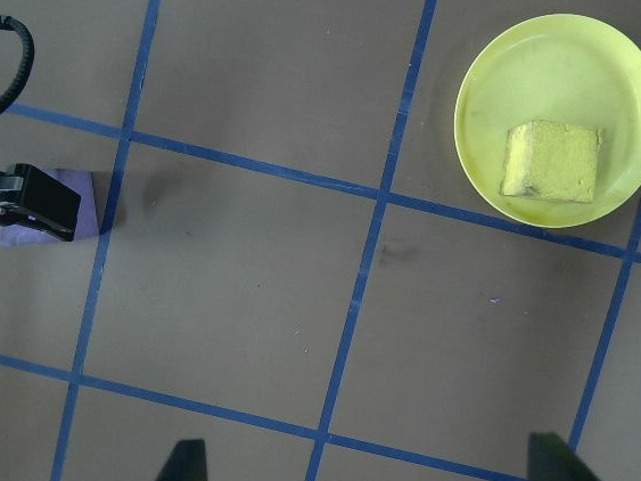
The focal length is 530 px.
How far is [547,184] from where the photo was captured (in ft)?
1.385

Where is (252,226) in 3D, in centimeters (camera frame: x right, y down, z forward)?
(-6.4, -1.3, 49.7)

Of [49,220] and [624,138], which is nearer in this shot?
[49,220]

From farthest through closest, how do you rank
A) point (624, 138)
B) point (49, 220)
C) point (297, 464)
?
point (297, 464) → point (624, 138) → point (49, 220)

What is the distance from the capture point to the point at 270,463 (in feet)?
1.688

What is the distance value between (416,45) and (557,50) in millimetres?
126

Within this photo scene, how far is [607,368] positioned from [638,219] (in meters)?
0.145

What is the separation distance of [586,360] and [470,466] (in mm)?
152

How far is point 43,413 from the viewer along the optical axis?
0.516m

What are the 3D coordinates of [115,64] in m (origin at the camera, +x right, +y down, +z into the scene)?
(-0.188, -0.162, 0.489)

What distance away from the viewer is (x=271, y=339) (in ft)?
1.656

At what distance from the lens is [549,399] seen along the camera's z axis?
503mm

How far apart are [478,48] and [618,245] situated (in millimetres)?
225

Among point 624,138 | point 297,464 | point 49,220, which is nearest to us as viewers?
point 49,220

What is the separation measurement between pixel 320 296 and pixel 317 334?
0.037 metres

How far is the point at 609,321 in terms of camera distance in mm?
496

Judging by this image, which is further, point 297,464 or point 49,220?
point 297,464

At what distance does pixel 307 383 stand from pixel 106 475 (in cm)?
22.2

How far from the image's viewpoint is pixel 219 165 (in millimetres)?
494

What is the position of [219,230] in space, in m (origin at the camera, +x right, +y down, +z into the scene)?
(-0.096, -0.009, 0.498)

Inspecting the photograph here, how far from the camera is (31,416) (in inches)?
20.34

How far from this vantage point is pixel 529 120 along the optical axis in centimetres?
47.9
